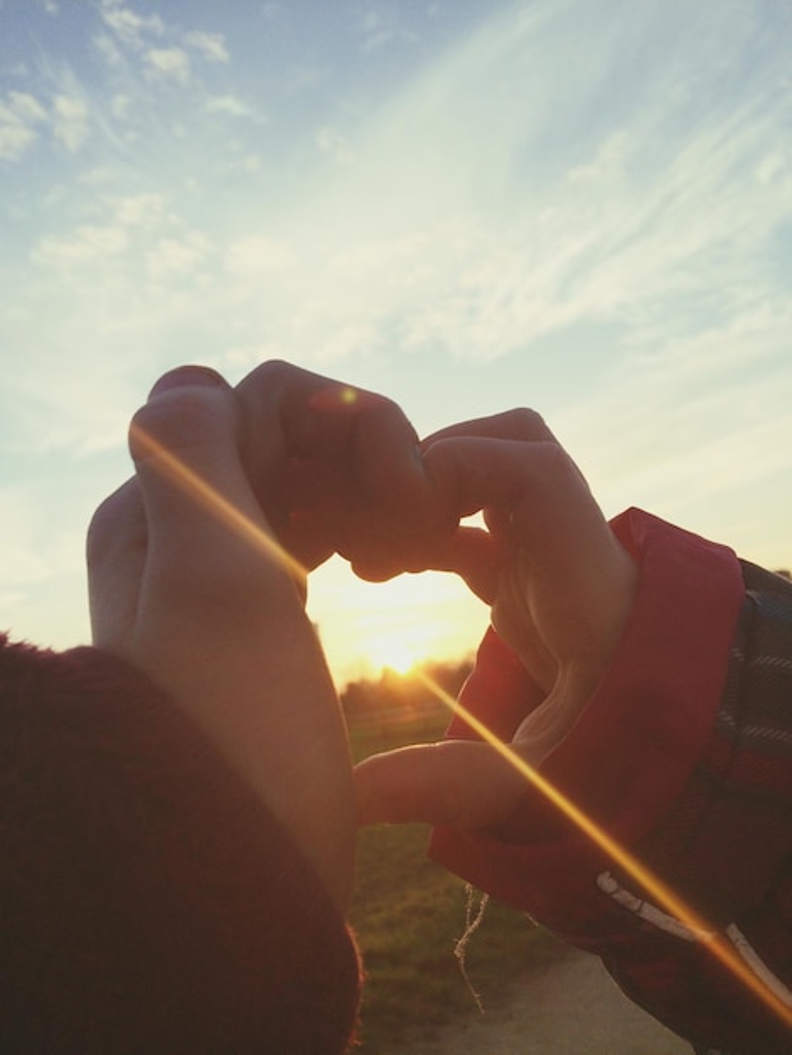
### From end to end, how long is the jacket cuff at (612, 732) in inches? Just the number.
5.1

